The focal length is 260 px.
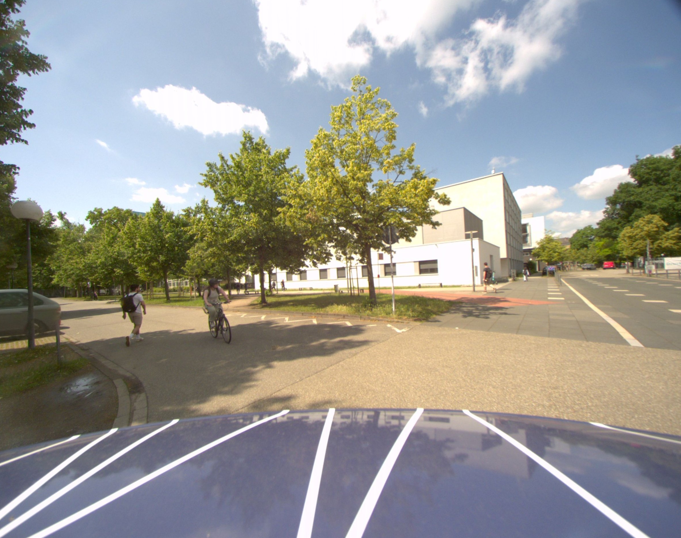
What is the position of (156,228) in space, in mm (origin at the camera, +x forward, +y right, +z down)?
(20534, -14727, -3225)

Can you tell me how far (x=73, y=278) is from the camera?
3891cm

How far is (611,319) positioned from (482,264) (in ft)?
61.8

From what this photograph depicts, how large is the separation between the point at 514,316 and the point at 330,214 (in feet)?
23.0

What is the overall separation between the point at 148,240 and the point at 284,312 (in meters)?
17.6

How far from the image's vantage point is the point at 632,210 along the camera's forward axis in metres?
51.2

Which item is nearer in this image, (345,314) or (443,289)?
(345,314)

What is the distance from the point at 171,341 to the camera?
25.9 ft

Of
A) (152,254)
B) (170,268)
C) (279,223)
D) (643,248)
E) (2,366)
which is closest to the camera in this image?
(2,366)

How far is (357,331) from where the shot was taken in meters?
7.58

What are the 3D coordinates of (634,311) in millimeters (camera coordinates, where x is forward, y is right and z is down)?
(9059, 9893, 1444)

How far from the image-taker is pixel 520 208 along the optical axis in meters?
63.6

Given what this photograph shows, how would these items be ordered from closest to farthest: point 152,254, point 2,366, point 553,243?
1. point 2,366
2. point 152,254
3. point 553,243

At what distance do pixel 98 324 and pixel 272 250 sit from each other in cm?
948

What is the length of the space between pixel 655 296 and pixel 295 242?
697 inches

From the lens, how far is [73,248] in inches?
1708

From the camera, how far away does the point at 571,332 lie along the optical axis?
6466 mm

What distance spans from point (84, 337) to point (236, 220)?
7.45 meters

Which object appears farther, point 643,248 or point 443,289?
point 643,248

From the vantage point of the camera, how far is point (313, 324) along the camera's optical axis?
9000 mm

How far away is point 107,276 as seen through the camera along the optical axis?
30.6 m

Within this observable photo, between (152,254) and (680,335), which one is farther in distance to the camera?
(152,254)

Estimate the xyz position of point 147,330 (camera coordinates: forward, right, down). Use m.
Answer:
(10.13, -7.73, 2.45)
